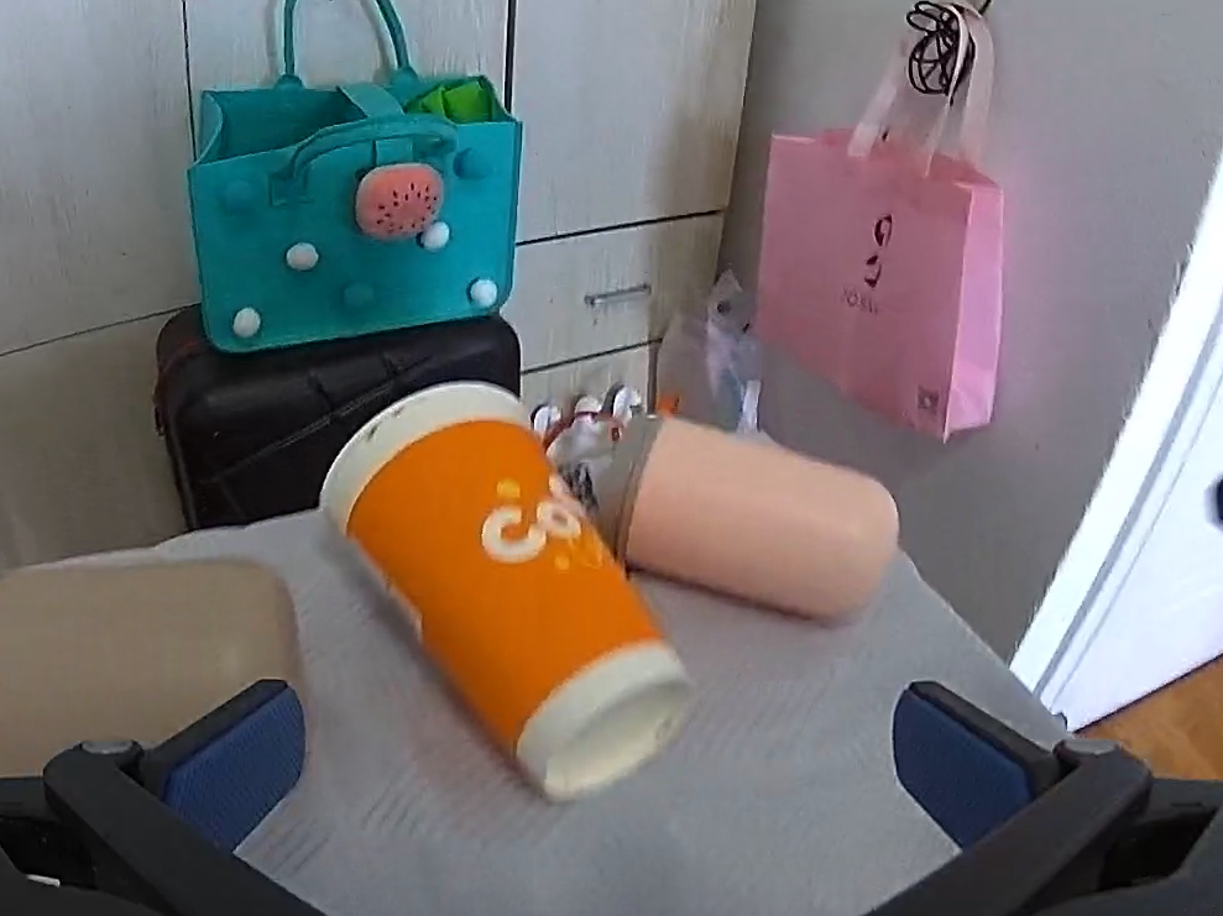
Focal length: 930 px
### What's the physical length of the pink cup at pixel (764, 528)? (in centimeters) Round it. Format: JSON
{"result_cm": 12}

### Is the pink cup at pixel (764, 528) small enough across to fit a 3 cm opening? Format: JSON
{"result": false}

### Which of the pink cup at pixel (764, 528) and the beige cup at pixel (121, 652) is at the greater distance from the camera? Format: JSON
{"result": "pink cup"}

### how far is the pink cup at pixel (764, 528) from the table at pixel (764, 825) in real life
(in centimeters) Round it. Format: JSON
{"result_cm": 11}

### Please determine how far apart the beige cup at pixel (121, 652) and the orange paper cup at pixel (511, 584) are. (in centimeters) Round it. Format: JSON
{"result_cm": 12}

